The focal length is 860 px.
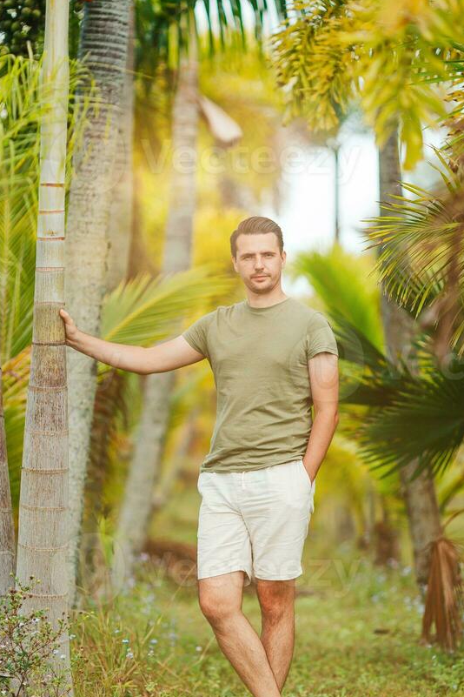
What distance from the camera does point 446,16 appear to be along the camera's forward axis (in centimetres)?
297

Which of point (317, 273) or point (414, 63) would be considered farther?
point (317, 273)

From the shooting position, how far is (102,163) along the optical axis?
4601 mm

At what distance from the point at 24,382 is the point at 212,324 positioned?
171 centimetres

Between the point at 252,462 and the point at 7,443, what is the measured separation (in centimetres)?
209

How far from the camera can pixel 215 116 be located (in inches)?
413

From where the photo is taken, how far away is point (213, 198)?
850 inches

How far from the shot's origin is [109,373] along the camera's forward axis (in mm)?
6319

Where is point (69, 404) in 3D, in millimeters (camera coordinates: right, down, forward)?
(-879, 301, 4665)

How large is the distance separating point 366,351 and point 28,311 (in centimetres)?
209

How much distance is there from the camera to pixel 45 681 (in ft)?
11.5

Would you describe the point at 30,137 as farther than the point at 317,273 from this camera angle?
No

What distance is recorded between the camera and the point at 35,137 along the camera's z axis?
12.1 ft

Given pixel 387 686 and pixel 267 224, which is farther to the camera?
pixel 387 686

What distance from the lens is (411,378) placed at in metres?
5.17

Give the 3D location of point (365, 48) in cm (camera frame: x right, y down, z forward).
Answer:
(50, -113, 329)

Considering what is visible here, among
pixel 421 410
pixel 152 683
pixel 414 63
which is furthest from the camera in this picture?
pixel 421 410

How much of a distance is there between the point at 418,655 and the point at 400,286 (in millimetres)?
2363

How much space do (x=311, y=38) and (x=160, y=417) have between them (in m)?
4.97

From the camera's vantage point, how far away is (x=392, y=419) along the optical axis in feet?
16.9

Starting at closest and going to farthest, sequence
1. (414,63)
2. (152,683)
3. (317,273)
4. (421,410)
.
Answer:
(414,63) < (152,683) < (421,410) < (317,273)

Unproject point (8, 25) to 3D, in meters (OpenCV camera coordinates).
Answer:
(-1.11, -1.60, 4.37)

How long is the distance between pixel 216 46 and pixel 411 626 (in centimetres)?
823
